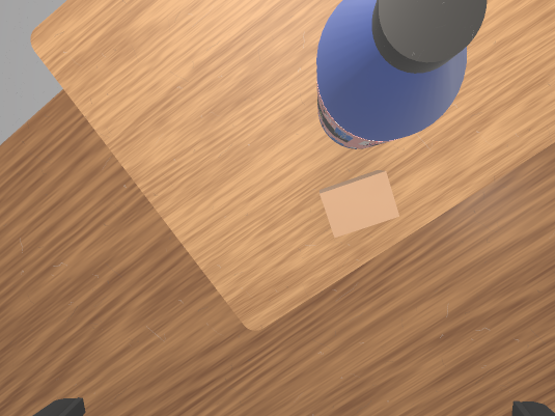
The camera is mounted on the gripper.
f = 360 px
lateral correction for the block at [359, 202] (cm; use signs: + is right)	3.2
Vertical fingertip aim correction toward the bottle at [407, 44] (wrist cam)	up
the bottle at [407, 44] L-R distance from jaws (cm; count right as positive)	3.1
